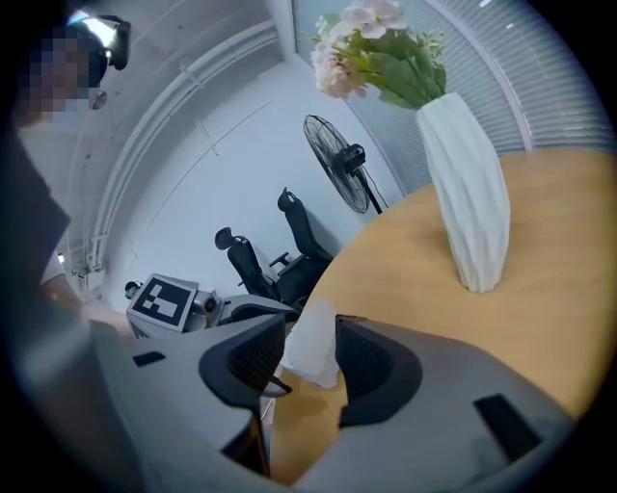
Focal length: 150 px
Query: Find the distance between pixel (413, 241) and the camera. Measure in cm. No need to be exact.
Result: 28 cm.
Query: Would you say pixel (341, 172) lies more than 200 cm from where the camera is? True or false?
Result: False.
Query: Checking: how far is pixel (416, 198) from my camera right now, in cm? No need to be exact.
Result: 45 cm.
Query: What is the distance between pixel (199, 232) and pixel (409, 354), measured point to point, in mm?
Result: 2121 mm.
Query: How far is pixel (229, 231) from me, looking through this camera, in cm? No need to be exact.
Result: 134 cm.
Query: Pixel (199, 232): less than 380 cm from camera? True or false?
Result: True.
